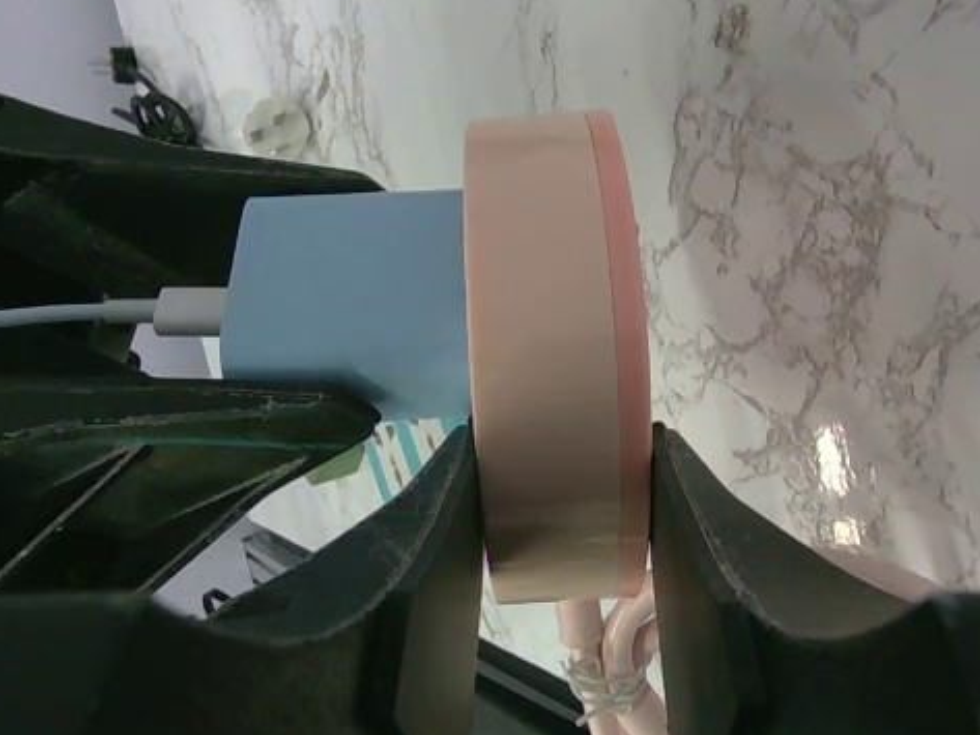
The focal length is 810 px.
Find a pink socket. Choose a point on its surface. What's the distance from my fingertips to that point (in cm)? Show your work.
Where the fingertips would meet: pixel (569, 444), depth ≈ 14.9 cm
Pink socket: pixel (558, 340), depth ≈ 12.4 cm
Ahead = object depth − fingertip depth = 12.4 − 14.9 = -2.5 cm
Right of the fingertips ≈ -0.1 cm
Down from the fingertips ≈ -1.9 cm
Distance = √(ahead² + right² + down²) = √((-2.5)² + (-0.1)² + (-1.9)²) = 3.1 cm
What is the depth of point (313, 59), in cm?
42.5
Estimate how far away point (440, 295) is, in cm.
14.0
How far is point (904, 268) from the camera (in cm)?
18.2
